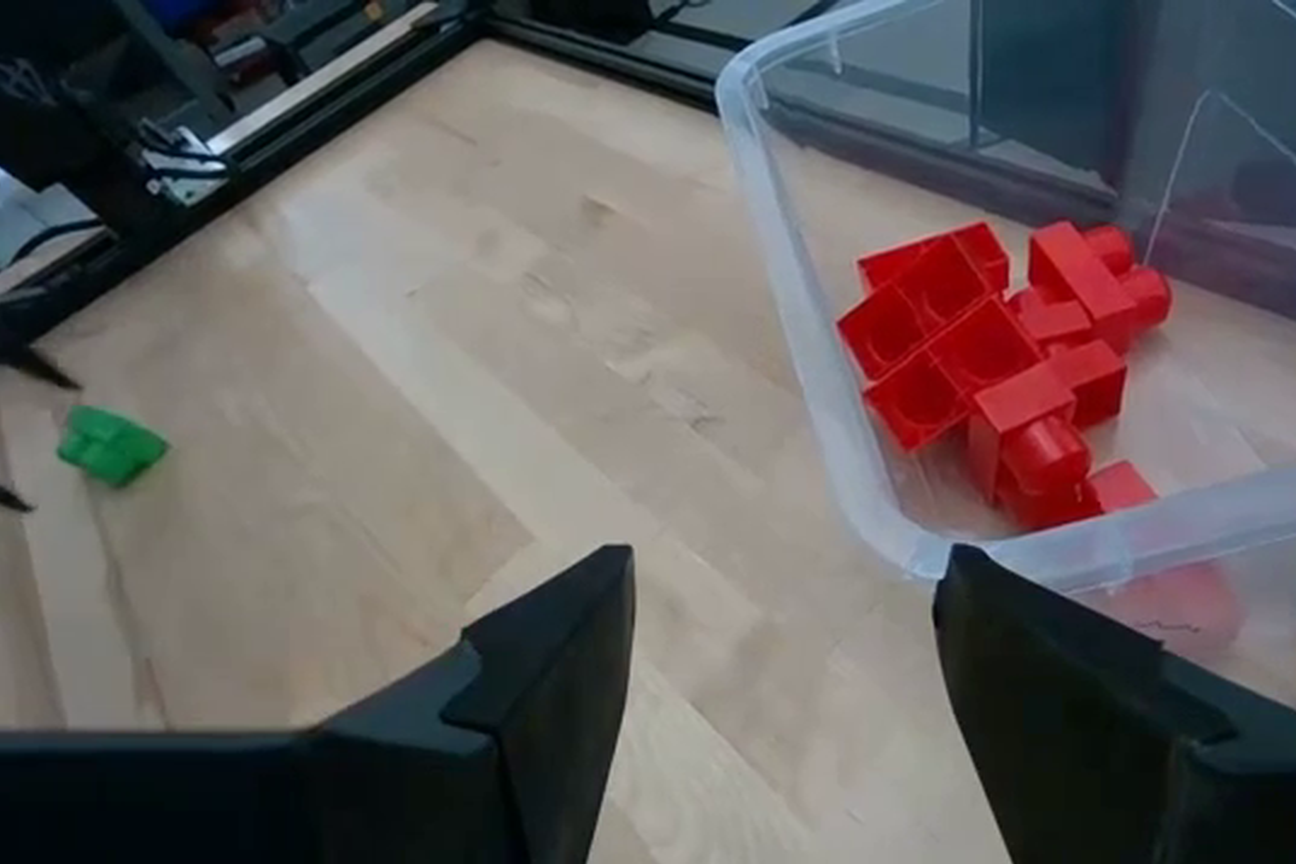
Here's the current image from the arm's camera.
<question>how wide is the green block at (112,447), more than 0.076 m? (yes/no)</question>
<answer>no</answer>
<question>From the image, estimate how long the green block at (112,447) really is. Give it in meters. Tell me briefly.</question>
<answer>About 0.059 m.</answer>
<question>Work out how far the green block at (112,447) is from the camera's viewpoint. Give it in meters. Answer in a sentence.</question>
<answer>I'd say 0.491 m.</answer>
